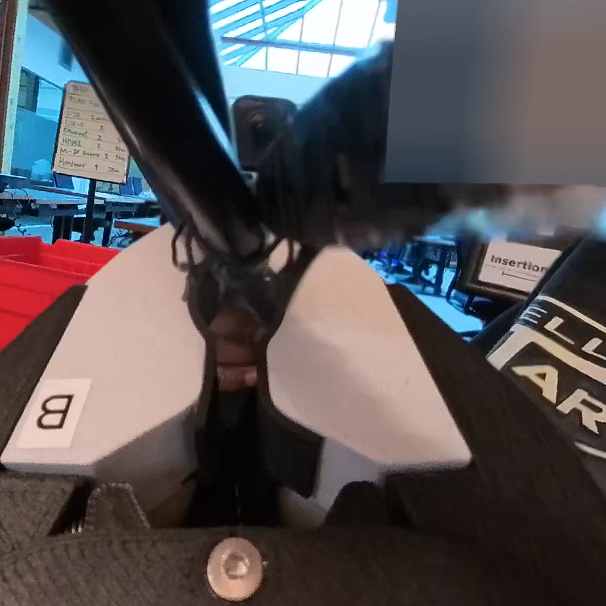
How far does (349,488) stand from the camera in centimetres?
6.5

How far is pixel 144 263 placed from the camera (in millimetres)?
96

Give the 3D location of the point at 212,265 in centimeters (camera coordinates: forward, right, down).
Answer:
(8.6, -1.7, -0.8)

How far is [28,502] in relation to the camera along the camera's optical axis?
59 mm

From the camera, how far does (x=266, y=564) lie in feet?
0.18

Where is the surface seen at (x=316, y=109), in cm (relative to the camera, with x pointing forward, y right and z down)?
(6.2, 0.1, -2.7)

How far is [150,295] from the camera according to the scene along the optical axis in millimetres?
89

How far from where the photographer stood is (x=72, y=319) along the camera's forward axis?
0.270 ft

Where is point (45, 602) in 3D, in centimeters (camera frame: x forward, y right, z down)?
(4.8, -2.6, 2.9)

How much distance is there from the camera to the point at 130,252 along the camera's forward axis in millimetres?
99

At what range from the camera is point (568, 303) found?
25.5 cm

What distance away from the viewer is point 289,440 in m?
0.07
